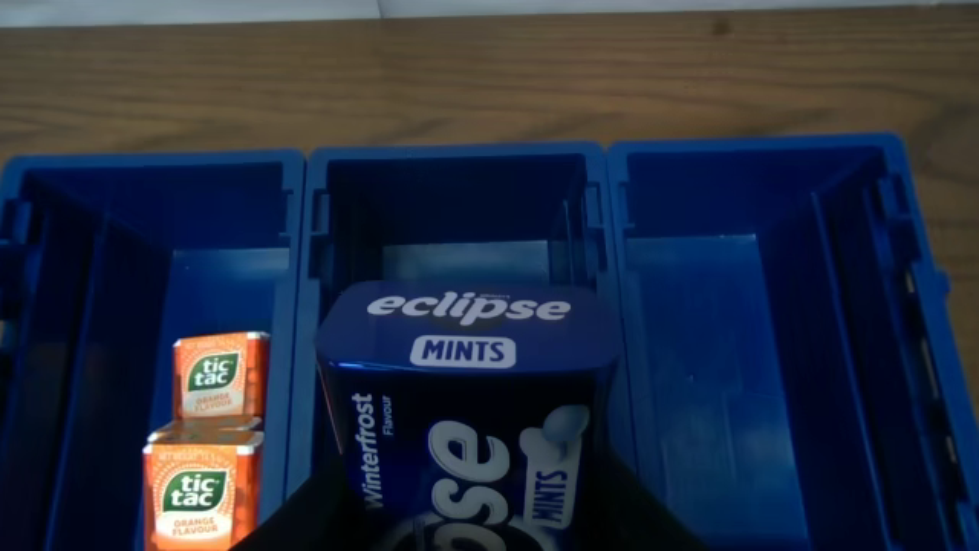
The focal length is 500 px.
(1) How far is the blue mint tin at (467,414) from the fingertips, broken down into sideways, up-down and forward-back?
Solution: Left by 2 mm, up by 33 mm, back by 29 mm
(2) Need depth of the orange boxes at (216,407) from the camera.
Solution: 203 mm
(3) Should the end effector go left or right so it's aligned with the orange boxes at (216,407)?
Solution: Left
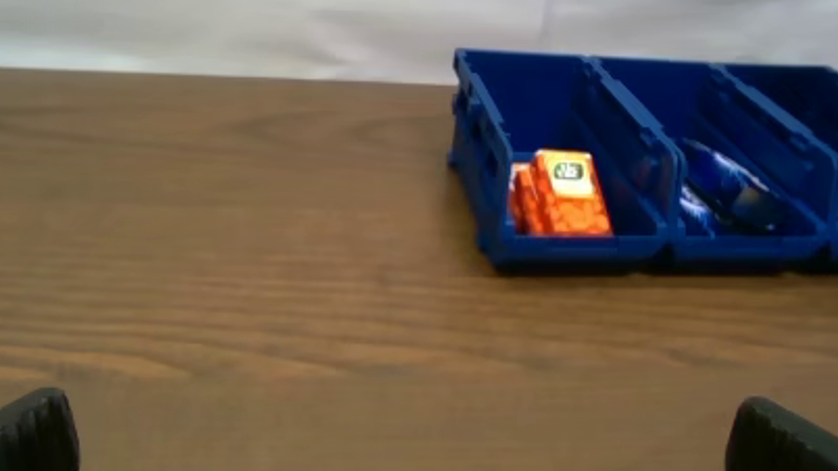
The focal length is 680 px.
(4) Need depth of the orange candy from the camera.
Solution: 398 mm
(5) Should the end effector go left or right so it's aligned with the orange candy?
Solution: Right
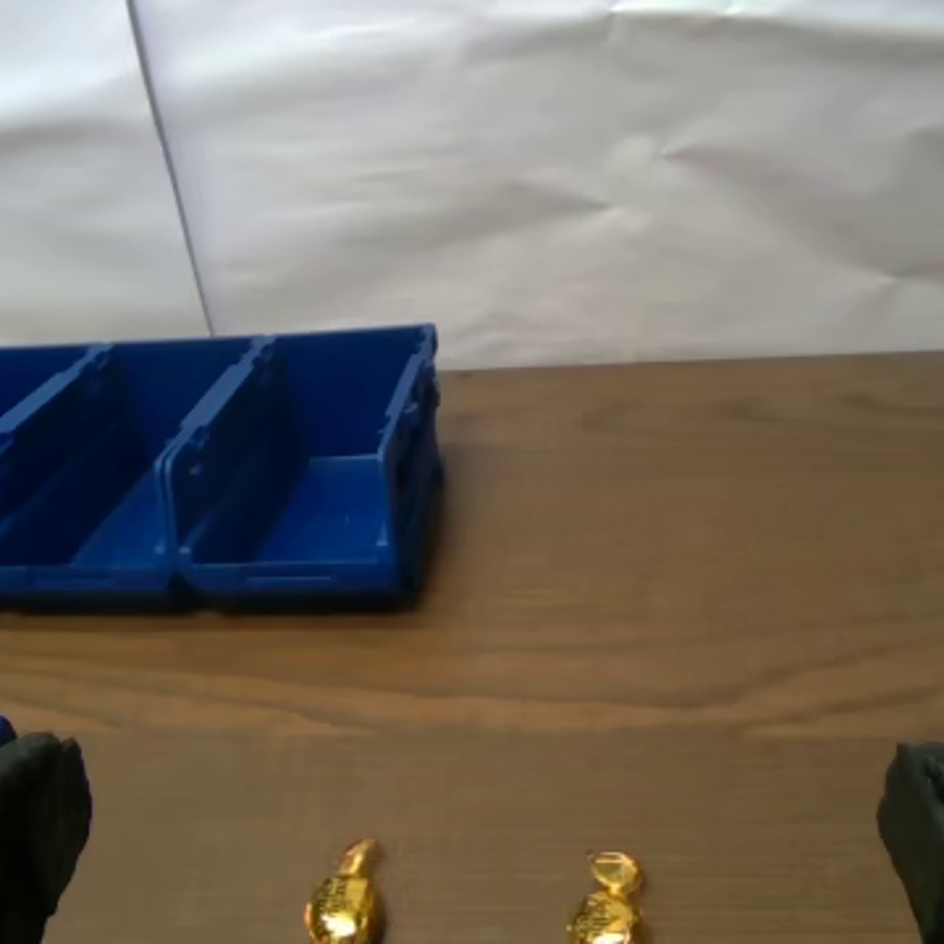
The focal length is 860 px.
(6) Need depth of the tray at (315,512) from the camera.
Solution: 467 mm
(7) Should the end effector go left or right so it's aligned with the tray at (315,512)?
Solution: Left
